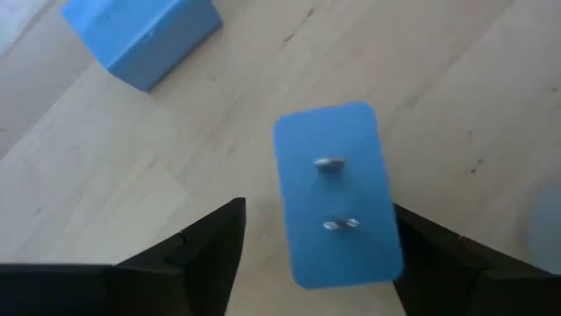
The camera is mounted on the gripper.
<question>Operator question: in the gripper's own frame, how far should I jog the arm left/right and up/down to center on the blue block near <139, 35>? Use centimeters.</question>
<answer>left by 7.1; up by 6.4</answer>
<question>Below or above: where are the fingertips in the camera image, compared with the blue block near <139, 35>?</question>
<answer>below</answer>
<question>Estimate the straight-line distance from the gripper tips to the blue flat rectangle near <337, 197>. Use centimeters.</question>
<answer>3.9</answer>
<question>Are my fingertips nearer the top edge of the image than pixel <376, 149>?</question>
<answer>no</answer>
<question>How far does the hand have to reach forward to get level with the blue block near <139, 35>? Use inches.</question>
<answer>1.3</answer>
